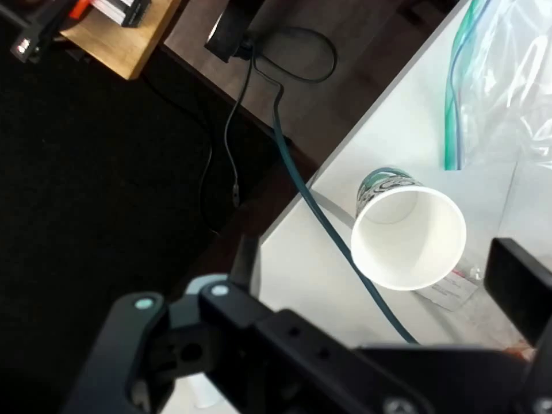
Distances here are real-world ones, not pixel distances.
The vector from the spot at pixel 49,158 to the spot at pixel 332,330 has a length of 1.196 m.
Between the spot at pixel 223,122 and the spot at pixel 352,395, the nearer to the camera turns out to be the spot at pixel 352,395.
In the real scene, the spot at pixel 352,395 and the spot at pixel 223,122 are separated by 1.243 m, point to point.
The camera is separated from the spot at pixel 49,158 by 1.354 m.
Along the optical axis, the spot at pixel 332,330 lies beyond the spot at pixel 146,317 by 0.387 m.
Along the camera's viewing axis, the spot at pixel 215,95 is 1.245 m out.
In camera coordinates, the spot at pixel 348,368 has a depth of 0.078 m.
